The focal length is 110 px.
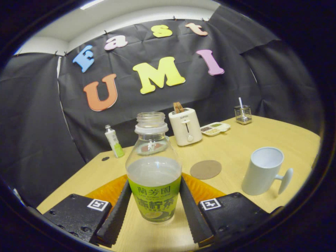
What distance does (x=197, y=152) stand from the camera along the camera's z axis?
0.42 m

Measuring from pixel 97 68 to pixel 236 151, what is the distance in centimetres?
112.0

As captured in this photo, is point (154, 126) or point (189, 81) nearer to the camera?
point (154, 126)

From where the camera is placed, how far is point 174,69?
753 millimetres

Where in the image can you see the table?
(244, 139)

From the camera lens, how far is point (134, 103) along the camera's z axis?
2.465 feet

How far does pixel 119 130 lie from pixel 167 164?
73.7cm

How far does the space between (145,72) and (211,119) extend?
635 mm

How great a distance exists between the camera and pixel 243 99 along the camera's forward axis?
0.80 meters

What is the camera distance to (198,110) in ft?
2.58

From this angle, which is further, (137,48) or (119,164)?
(137,48)

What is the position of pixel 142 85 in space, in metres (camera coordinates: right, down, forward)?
(-0.174, -0.339, 0.750)

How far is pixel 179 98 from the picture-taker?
0.77m

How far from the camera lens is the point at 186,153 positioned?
1.418 ft

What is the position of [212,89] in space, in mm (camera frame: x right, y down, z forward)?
(352, -321, 779)

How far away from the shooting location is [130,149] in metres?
0.64

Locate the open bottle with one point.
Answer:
(154, 168)

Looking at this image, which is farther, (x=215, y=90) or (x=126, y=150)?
(x=215, y=90)

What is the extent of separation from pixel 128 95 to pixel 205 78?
598 millimetres
